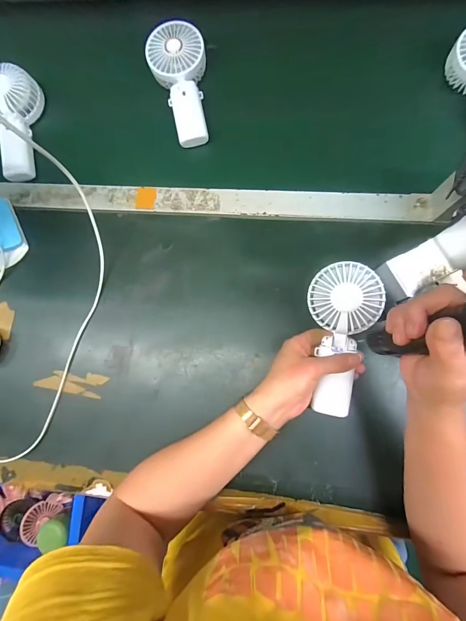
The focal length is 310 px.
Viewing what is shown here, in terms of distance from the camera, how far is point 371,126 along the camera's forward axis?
2.283 feet

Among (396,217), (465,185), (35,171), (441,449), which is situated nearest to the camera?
(441,449)

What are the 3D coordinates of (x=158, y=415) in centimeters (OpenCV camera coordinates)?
(-9.9, 13.9, 41.2)

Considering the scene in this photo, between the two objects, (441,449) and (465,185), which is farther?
(465,185)

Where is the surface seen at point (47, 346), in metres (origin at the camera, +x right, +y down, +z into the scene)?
(-0.289, 0.056, 0.483)

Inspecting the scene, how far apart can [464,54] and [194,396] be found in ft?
1.916

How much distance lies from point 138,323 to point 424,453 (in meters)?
0.366

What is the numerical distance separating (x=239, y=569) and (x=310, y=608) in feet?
0.186

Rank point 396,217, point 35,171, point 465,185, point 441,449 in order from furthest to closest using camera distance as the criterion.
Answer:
point 35,171 → point 396,217 → point 465,185 → point 441,449

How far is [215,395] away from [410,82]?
712 millimetres

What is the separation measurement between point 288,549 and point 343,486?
0.175 meters

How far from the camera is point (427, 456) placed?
0.934 feet

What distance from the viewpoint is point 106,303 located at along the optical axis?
0.448m

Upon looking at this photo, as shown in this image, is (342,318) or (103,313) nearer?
(342,318)

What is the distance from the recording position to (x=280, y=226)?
1.415 ft

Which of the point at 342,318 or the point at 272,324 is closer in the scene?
the point at 342,318

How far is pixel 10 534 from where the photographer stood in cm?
69.0

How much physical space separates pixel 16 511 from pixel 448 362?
2.958ft

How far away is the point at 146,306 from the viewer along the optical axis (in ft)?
1.456

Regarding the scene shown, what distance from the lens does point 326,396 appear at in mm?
372

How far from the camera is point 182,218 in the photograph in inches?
18.03

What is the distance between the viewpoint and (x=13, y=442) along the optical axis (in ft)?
1.409

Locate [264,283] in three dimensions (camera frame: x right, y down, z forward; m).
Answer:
(0.044, -0.037, 0.436)
